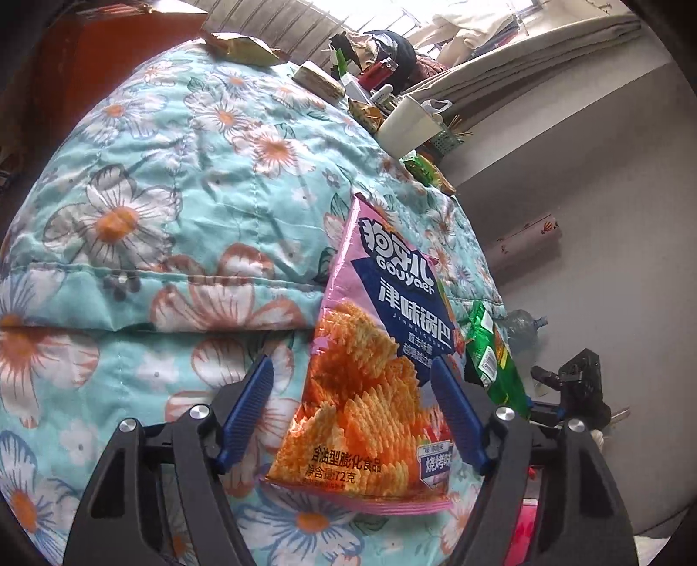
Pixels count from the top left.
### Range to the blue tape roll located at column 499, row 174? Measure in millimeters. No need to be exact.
No blue tape roll in this image

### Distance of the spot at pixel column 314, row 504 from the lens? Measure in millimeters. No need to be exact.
100

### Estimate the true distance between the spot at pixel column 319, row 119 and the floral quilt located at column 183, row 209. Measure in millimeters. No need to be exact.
193

